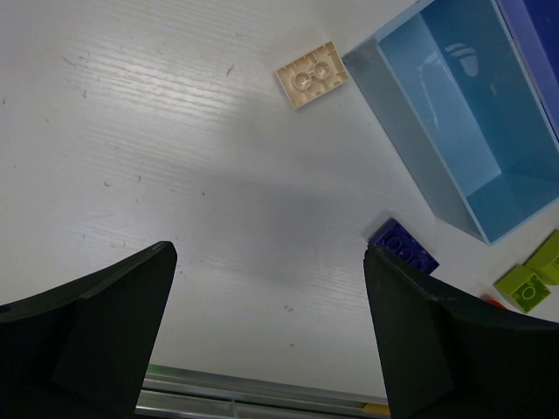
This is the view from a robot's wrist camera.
**When the lime-green lego @ <521, 284> is spotted after the purple lego @ <393, 237> during a straight side-to-side glance across the photo, toward which side, left or right, is the glance moving?**
right

**Approaching the purple lego @ <393, 237> to sweep it over to the lime-green lego @ <521, 284>: come at it from the right or left, in camera terms?**
left

